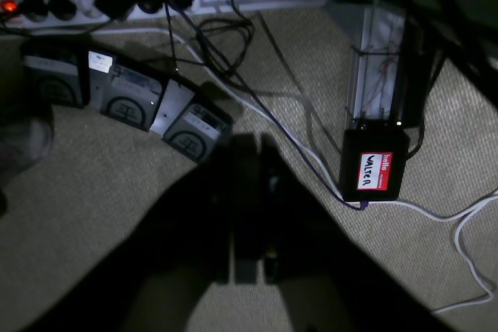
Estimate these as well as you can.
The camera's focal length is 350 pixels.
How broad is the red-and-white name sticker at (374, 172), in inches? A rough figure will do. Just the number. 2
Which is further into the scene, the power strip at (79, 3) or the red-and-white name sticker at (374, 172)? red-and-white name sticker
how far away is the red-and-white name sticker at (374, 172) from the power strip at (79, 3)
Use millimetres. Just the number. 521
